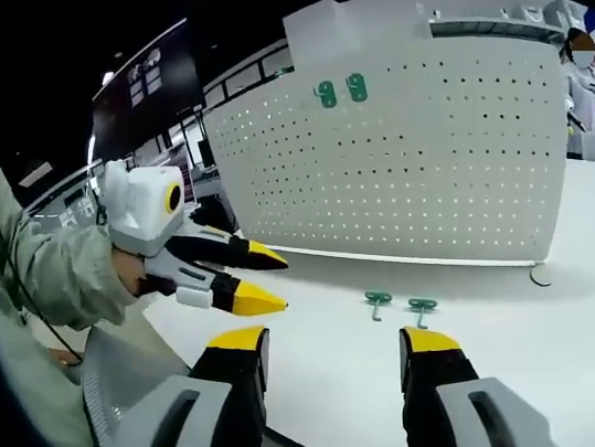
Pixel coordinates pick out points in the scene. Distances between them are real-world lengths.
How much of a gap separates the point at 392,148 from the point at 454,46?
7.25 inches

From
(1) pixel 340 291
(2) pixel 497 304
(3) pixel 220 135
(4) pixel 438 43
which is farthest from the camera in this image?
(3) pixel 220 135

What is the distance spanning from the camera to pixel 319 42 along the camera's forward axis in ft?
7.225

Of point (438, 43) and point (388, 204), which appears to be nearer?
point (438, 43)

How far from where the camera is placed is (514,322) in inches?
7.52

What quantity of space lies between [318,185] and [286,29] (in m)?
3.082

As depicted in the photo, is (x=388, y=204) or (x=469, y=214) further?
(x=388, y=204)

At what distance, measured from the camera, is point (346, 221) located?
0.429 m

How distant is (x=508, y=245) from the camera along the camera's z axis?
0.266m

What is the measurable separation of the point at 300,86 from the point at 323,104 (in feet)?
0.174

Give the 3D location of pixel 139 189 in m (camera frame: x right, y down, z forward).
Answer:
(-0.128, -0.026, 0.154)

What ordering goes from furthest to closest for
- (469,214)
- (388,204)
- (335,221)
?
(335,221), (388,204), (469,214)

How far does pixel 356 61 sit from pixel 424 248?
33.0cm

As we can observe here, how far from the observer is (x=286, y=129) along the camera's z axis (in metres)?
0.398

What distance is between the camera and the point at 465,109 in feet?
0.732

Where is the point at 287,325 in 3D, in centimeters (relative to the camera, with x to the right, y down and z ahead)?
(-2.0, 16.4, 35.5)

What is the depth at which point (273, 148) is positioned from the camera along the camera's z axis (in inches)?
17.21

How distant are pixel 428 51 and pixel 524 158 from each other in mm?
201

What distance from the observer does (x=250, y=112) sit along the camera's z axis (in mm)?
422

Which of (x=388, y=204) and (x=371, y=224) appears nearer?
(x=388, y=204)

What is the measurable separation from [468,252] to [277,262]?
0.316 meters

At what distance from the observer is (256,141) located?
45.2 cm

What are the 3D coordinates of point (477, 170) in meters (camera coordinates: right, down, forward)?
(0.251, -0.076, 0.252)
